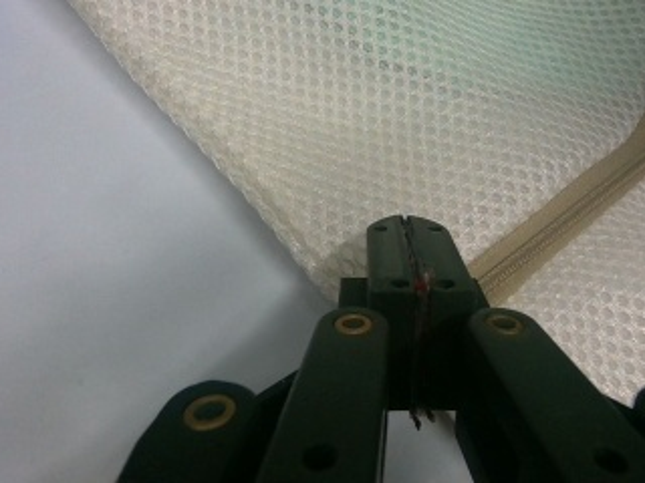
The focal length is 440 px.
- lens-to-point at (267, 323) distance: 11.1 centimetres
- the point at (641, 33) distance from the point at (158, 61): 16.5 centimetres
- camera depth of the point at (158, 61): 13.3 centimetres
- the point at (220, 113) distance from lens: 13.0 centimetres
